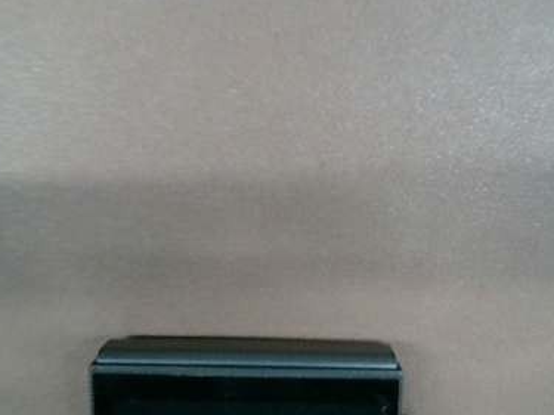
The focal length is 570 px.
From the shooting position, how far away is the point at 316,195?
14.0cm

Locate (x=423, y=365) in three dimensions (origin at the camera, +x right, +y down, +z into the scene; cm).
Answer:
(3.7, 4.0, 14.2)

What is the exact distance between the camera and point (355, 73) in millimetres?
138

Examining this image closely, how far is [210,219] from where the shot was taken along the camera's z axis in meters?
0.14

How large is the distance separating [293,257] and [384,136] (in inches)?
1.46

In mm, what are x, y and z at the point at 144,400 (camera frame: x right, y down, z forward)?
(-31, 45, 130)

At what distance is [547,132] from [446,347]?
5.8cm

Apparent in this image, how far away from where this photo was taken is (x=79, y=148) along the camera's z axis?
14.2cm

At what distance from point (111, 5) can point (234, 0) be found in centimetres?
3.0

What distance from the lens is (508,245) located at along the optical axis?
0.14 metres

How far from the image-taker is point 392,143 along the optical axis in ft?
0.46

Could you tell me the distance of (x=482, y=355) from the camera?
141 millimetres

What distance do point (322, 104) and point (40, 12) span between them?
7.2 cm

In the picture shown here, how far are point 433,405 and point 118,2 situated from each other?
0.415 feet

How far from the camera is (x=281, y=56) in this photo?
13.8 cm

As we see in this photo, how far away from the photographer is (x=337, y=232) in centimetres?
14.1

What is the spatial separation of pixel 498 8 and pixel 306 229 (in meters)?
0.07

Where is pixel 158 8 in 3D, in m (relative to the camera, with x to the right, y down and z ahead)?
(-0.028, -0.048, 0.139)
